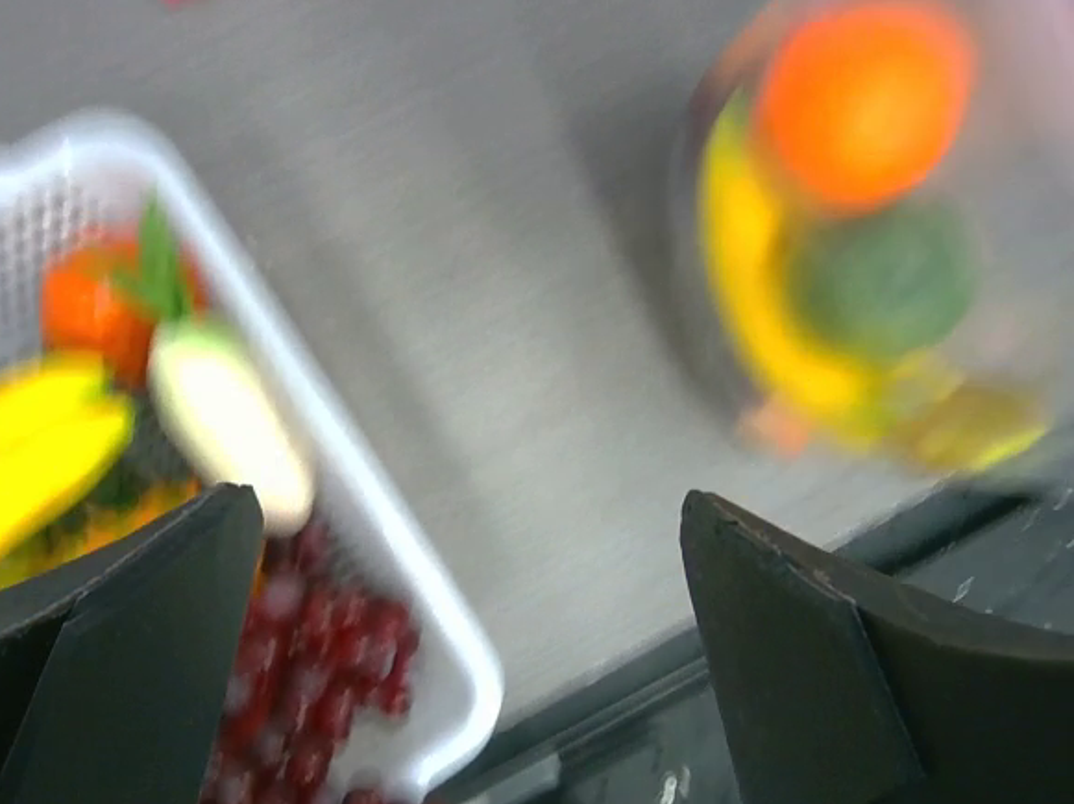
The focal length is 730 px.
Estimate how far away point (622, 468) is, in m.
0.466
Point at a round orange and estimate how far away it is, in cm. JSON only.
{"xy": [866, 87], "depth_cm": 26.5}
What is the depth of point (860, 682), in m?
0.080
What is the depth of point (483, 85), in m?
0.444
